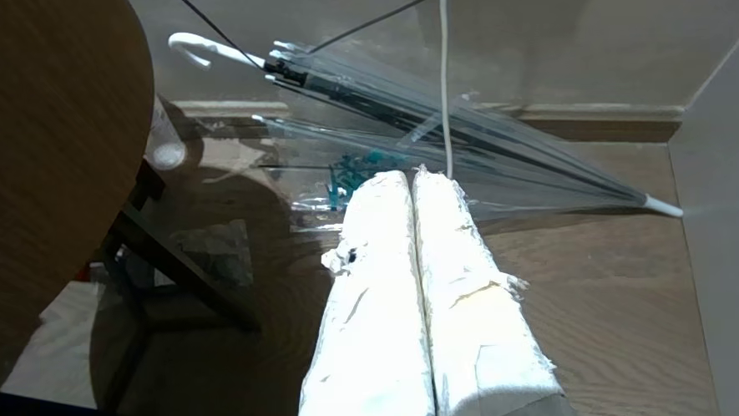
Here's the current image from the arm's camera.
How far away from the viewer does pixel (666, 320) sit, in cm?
I'd estimate 70.1 cm.
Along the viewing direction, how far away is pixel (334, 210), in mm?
790 mm.
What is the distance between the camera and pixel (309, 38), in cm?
About 67.9 cm from the camera.
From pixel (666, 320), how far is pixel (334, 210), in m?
0.469 m or so.
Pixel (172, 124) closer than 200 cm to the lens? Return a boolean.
true
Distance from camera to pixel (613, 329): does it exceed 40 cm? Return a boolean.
true
